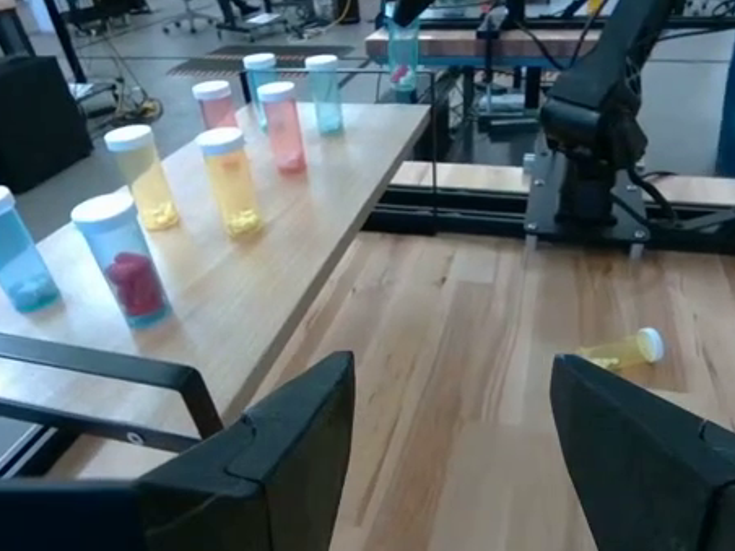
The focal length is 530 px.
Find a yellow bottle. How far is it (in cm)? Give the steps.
Location: (130, 138)
Edge pixels: (125, 127), (158, 228)
Size in pixels = √((158 - 125)² + (228 - 127)²) = 106 px
Real size ≈ 6.3 cm
Depth = focal length · real size / size in pixels = 530 · 6.3 / 106 = 31.5 cm
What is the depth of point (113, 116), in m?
3.390
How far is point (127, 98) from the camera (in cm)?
349.5
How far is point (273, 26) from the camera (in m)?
4.986
